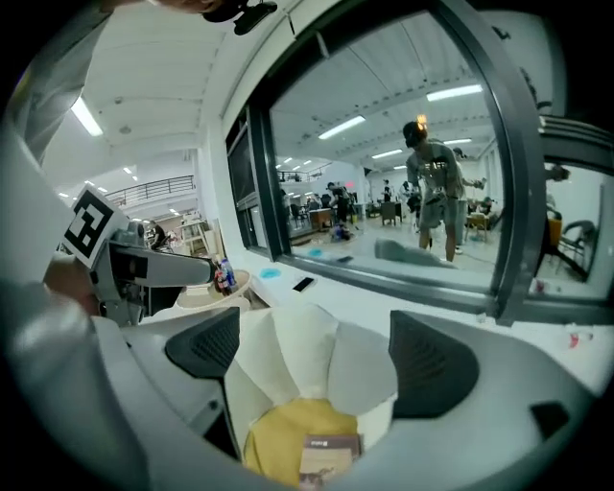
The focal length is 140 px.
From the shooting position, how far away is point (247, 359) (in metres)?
0.393

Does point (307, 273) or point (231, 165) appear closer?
point (307, 273)

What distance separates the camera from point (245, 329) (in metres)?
0.438

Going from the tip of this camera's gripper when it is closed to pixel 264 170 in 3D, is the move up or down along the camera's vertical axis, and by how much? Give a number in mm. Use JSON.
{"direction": "up", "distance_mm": 738}

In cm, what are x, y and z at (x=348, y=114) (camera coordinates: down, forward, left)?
(-279.4, 250.5, -81.2)

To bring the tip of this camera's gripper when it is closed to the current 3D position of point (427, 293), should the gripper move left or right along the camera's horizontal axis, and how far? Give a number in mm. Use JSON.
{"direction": "right", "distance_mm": 530}

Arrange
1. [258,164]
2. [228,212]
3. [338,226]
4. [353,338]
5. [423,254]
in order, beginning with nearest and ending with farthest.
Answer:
[353,338], [423,254], [258,164], [338,226], [228,212]

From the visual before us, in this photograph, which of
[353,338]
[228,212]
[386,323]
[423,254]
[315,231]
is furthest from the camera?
[315,231]

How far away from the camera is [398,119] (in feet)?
8.519

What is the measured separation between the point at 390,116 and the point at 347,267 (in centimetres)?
386.3

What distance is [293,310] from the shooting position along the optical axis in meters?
0.475

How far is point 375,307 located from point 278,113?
338.4 centimetres

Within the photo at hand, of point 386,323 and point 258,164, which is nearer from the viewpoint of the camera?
point 386,323

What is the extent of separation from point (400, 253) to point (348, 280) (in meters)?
0.517

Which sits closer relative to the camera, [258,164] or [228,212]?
[258,164]

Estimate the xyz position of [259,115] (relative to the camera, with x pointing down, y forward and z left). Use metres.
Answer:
(-1.272, 1.129, 0.526)

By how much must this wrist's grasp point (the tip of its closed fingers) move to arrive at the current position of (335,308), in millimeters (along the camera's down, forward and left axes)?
(270, 548, -121)

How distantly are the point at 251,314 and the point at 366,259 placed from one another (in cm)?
96.0

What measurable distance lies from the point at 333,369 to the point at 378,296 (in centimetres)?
42.5

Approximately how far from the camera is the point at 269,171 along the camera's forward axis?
129.2cm

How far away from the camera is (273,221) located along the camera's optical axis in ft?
4.546

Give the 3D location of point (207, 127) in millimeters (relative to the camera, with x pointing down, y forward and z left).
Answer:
(-1691, 1506, 1533)

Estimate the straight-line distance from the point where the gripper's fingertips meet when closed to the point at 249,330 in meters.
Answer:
0.468

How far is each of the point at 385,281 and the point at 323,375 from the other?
0.539m

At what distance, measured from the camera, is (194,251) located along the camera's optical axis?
3.223 meters

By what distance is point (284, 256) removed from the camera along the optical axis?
1.435 meters

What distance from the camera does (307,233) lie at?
423.4cm
